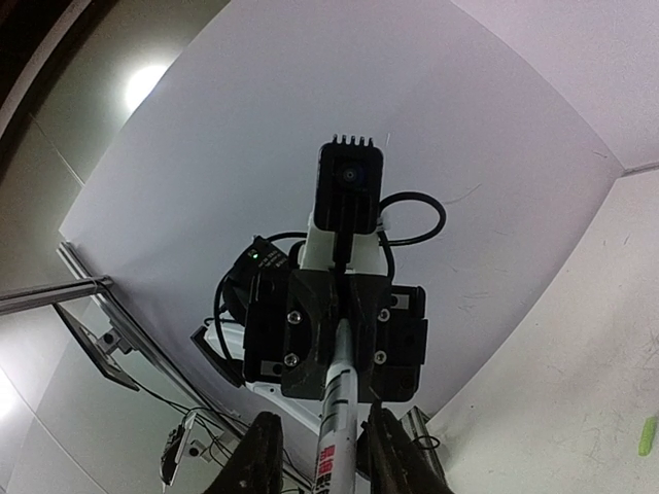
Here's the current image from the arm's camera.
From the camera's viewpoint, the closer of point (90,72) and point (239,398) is point (239,398).
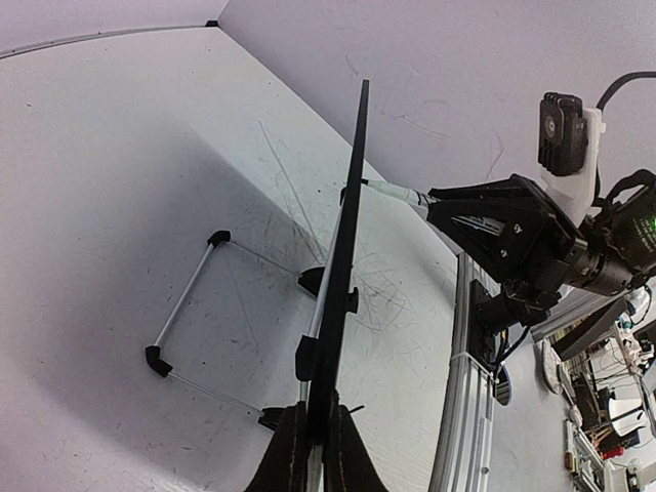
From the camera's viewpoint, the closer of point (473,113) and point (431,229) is point (473,113).
